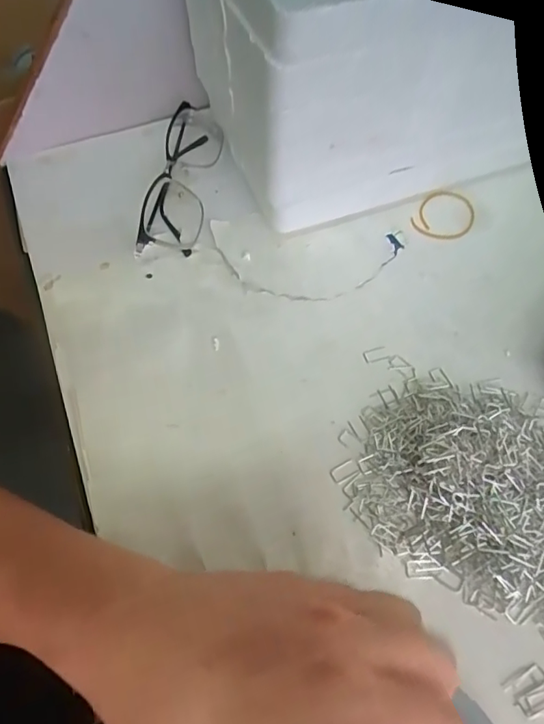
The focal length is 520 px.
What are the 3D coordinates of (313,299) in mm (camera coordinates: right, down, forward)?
(28, -42, 347)

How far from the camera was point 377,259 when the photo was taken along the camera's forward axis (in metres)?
0.364

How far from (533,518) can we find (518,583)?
0.032 metres

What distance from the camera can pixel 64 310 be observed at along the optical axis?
0.342m

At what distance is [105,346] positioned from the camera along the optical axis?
0.331m

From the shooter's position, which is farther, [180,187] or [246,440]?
[180,187]

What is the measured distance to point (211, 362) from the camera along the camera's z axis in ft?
1.069

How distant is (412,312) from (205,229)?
6.08 inches

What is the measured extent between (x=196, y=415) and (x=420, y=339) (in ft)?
0.485

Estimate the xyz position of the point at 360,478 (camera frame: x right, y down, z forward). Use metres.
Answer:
(0.048, 0.064, 0.287)

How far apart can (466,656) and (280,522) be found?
10.6 cm

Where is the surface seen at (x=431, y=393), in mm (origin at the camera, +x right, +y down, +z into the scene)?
(95, 19, 309)

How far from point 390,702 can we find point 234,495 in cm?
13.0

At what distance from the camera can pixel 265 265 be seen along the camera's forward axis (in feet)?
1.198

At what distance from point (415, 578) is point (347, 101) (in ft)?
0.832

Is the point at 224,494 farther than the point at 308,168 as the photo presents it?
No

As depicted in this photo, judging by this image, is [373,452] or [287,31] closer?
[287,31]

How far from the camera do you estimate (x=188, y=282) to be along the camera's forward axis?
13.99 inches

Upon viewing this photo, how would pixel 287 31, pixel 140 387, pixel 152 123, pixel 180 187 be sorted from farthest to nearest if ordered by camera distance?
pixel 152 123 > pixel 180 187 > pixel 140 387 > pixel 287 31

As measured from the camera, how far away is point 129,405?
31.1 centimetres

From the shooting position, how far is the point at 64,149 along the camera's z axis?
43.1 cm

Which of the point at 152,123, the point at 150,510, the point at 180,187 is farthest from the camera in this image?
the point at 152,123

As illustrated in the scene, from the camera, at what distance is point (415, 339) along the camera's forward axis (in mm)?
331
